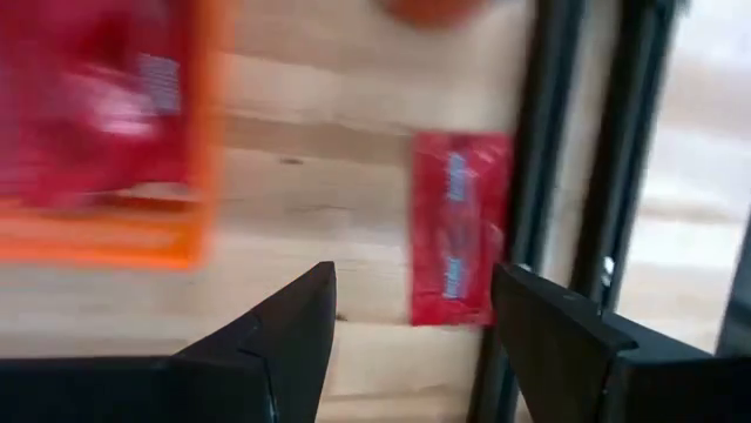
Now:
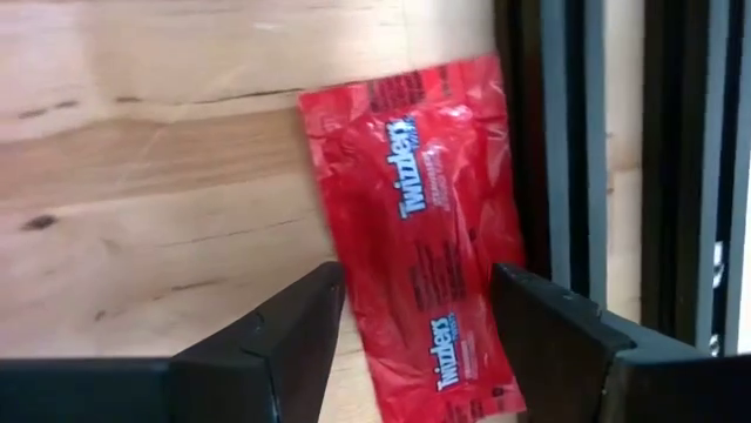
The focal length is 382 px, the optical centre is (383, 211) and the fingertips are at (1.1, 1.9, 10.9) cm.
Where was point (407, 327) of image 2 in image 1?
[436, 257]
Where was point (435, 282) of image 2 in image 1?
[456, 238]
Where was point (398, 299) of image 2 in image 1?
[435, 241]
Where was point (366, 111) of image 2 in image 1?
[444, 146]
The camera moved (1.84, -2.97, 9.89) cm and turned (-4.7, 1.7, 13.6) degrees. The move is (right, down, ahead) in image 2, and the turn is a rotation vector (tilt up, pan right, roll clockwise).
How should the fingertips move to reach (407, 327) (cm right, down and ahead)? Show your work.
In image 1: (436, 257)
Lens distortion: small
Corrected for the turn = (436, 257) rotated by (4.7, -1.7, -13.6) degrees = (430, 213)
Shift in y = 213 − 327 = -114 px
Pixels from centre = 213 − 211 = 2 px
Depth = (focal length × move down − pixels from centre × move ahead) ÷ shift = (382 × (-2.97) − 2 × 9.89) ÷ (-114) = (-1134.54 − 19.78) ÷ (-114) = -1154.32 ÷ (-114) = 10.1 cm
Right of the camera = (x − centre x) × depth ÷ focal length = (407 − 383) × 10.1 ÷ 382 = 0.6 cm
Down from the camera = (y − centre y) × depth ÷ focal length = (327 − 211) × 10.1 ÷ 382 = 3.1 cm
Offset = (right, down, depth) − fingertips = (0.6, 3.1, 10.1) − (1.1, 1.9, 10.9) = (-0.5, 1.2, -0.8) cm
Is that point where the fingertips would close? yes
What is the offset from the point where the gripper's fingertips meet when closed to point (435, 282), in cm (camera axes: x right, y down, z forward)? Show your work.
In image 1: (456, 238)
Lens distortion: small
Corrected for the turn = (456, 238) rotated by (4.7, -1.7, -13.6) degrees = (445, 190)
Shift in y = 190 − 282 = -92 px
Pixels from centre = 190 − 211 = -21 px
Depth = (focal length × move down − pixels from centre × move ahead) ÷ shift = (382 × (-2.97) − (-21) × 9.89) ÷ (-92) = (-1134.54 − (-207.69)) ÷ (-92) = -926.85 ÷ (-92) = 10.1 cm
Right of the camera = (x − centre x) × depth ÷ focal length = (435 − 383) × 10.1 ÷ 382 = 1.4 cm
Down from the camera = (y − centre y) × depth ÷ focal length = (282 − 211) × 10.1 ÷ 382 = 1.9 cm
Offset = (right, down, depth) − fingertips = (1.4, 1.9, 10.1) − (1.1, 1.9, 10.9) = (0.3, 0.0, -0.8) cm
Is that point where the fingertips would close? yes
